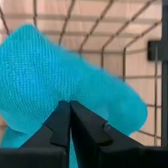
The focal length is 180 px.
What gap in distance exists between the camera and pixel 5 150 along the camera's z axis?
1.33 inches

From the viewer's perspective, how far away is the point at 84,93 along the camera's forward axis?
122 millimetres

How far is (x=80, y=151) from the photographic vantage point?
0.266ft

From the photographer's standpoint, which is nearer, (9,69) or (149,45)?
(9,69)

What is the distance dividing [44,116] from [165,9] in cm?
20.3

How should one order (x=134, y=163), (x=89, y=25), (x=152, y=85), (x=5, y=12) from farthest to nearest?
(x=152, y=85) > (x=89, y=25) > (x=5, y=12) > (x=134, y=163)

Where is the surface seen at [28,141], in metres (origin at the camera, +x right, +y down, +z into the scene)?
(-0.019, 0.020, 0.059)

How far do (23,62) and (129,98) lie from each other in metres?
0.080

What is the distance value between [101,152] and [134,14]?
203 mm

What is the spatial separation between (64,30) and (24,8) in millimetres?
50

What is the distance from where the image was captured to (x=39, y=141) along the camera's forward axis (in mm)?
59

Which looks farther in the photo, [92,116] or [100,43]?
[100,43]

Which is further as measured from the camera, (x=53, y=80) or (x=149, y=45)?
(x=149, y=45)

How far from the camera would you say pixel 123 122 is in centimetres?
13.6

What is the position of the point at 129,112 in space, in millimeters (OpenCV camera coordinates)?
(32, 20, 137)

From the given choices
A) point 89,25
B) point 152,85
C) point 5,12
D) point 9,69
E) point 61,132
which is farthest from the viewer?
point 152,85

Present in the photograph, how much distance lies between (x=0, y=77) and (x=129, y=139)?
8.4cm

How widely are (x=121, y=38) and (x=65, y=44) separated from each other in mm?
67

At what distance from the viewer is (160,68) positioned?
0.232 meters

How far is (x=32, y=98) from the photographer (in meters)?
0.113

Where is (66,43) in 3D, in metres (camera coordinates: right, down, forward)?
(-0.020, -0.045, 0.201)

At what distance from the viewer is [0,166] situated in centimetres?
3.4

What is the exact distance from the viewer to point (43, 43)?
117mm
